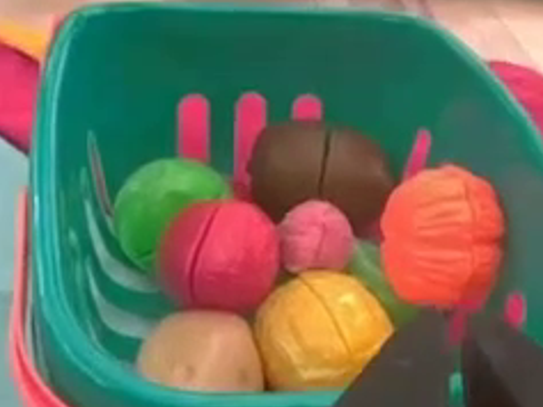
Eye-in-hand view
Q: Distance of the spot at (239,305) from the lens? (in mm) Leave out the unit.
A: 265
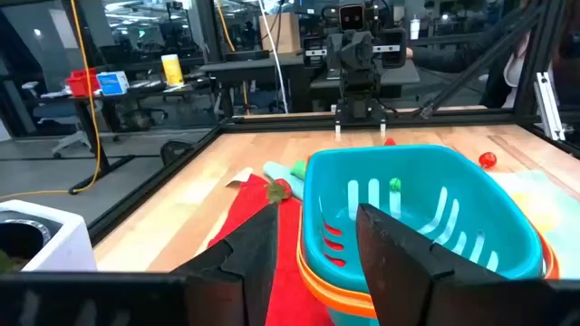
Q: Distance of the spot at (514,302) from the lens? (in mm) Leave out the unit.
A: 39
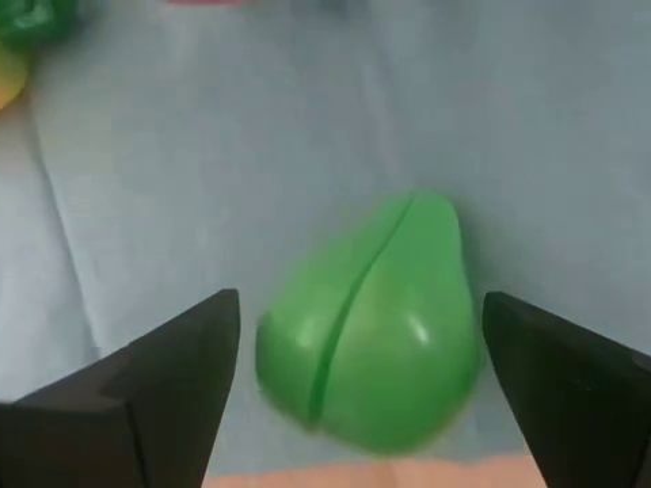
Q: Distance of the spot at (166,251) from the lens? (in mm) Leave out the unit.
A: 139
